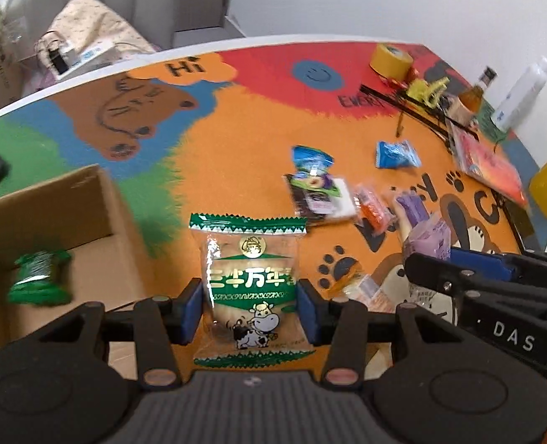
Which is further into the scene, the spot at <106, 234> or the spot at <220, 62>? Reply in plain English.
In this photo, of the spot at <106, 234> and the spot at <220, 62>, the more distant one is the spot at <220, 62>.

Assess if the spot at <477, 74> is at a larger distance from the camera than the spot at <368, 128>.
Yes

How much distance separates the camera from the spot at <165, 5>? Measure in inches. Round it. Reply in plain English.
The image puts the spot at <165, 5> at a depth of 28 inches.

Report the depth value at the spot at <434, 8>. Measure in inches. Round it. Reply in plain English.
The spot at <434, 8> sits 28 inches from the camera.

What's the camera's distance to the spot at <308, 315>? Measure in inches. Round it. Reply in plain English.
The distance from the camera to the spot at <308, 315> is 5 inches.

Can you estimate how far the spot at <477, 74> is from the spot at <220, 62>? Measure in inches. Round it. Reply in plain English.
The estimated distance from the spot at <477, 74> to the spot at <220, 62> is 30 inches.

